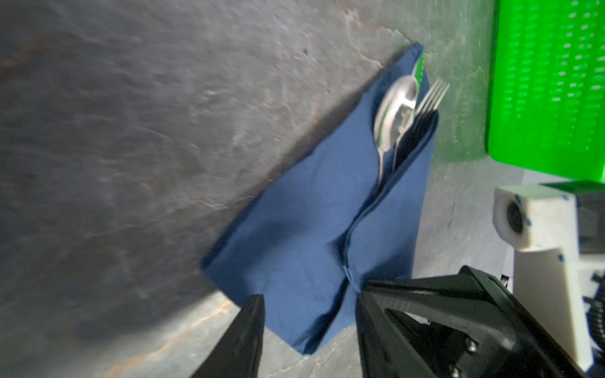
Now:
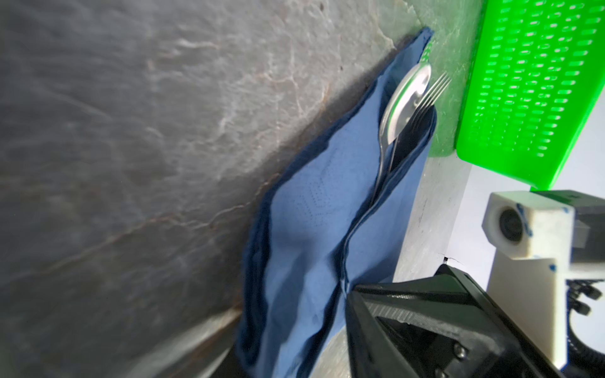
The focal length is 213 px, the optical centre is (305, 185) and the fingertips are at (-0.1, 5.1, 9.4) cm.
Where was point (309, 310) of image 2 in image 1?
[314, 289]
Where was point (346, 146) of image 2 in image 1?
[335, 151]
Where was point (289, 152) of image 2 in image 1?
[287, 157]
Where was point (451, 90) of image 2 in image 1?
[466, 92]
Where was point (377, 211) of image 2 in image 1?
[377, 208]
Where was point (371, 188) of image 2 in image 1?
[372, 188]
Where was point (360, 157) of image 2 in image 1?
[353, 160]
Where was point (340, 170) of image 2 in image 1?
[332, 171]
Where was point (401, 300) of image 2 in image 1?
[410, 293]
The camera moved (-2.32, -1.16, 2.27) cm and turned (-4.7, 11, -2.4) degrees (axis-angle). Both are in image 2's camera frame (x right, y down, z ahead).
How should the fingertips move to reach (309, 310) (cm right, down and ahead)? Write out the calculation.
Same point in image 1: (314, 289)
Lens distortion: small
Corrected for the turn = (314, 289) rotated by (4.7, -11, 2.4) degrees = (269, 269)
Shift in y = 269 - 310 = -41 px
Pixels from centre = 269 - 185 = 84 px
Depth = (focal length * move down - pixels from centre * move ahead) / shift = (213 * (-1.16) - 84 * 2.27) / (-41) = (-247.08 - 190.68) / (-41) = -437.76 / (-41) = 10.7 cm
Right of the camera ≈ 0.2 cm
Down from the camera ≈ 5.9 cm
From the fingertips = (right, down, depth) - fingertips = (0.2, 5.9, 10.7) - (-0.1, 5.1, 9.4) = (0.3, 0.8, 1.3) cm
Between the fingers? maybe
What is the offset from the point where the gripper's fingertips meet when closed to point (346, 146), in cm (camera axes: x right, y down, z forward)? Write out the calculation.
Same point in image 1: (335, 151)
Lens distortion: small
Corrected for the turn = (335, 151) rotated by (4.7, -11, 2.4) degrees = (296, 134)
Shift in x = 296 - 346 = -50 px
Pixels from centre = 296 - 305 = -9 px
Depth = (focal length * move right - pixels from centre * move ahead) / shift = (213 * (-2.32) - (-9) * 2.27) / (-50) = (-494.16 - (-20.43)) / (-50) = -473.73 / (-50) = 9.5 cm
Right of the camera = (x - centre x) * depth / focal length = (346 - 305) * 9.5 / 213 = 1.8 cm
Down from the camera = (y - centre y) * depth / focal length = (146 - 185) * 9.5 / 213 = -1.7 cm
From the fingertips = (right, down, depth) - fingertips = (1.8, -1.7, 9.5) - (-0.1, 5.1, 9.4) = (1.9, -6.8, 0.1) cm
Between the fingers? no
